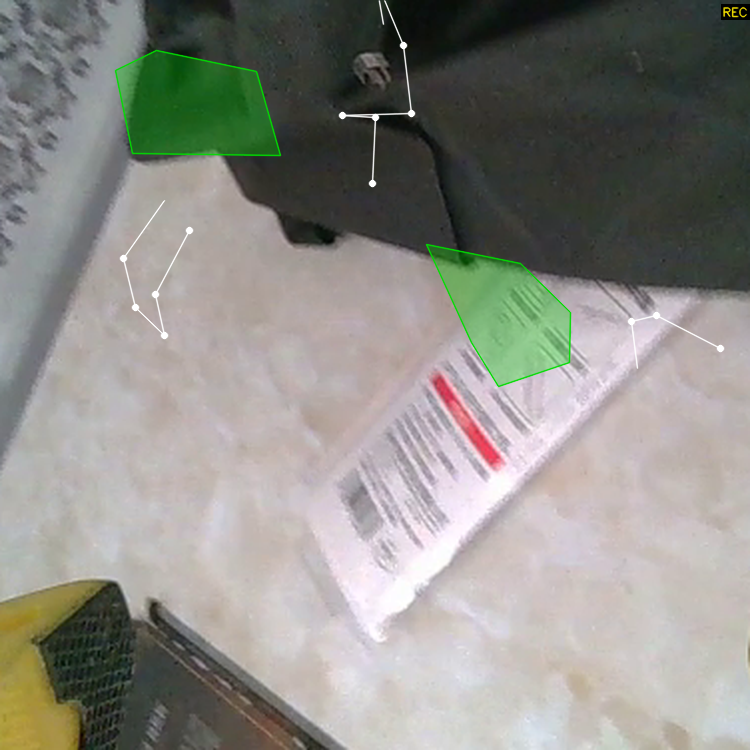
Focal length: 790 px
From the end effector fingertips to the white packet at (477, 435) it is 23.3 cm.
